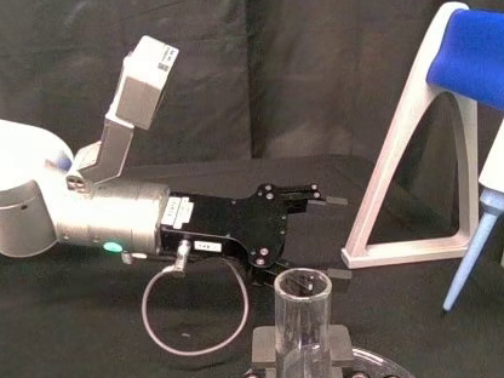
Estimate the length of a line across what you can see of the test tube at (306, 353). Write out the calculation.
Real size ≈ 1.5 cm
Edge pixels: (276, 353), (328, 353)
Size in pixels = 328 - 276 = 52 px
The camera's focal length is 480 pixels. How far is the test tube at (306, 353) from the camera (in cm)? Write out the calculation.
Depth = focal length * real size / size in pixels = 480 * 1.5 / 52 = 13.8 cm
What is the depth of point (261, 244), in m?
0.361
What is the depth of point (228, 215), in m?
0.379
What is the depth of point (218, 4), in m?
0.707
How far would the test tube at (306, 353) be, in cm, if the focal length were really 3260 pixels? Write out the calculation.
Depth = focal length * real size / size in pixels = 3260 * 1.5 / 52 = 94.0 cm
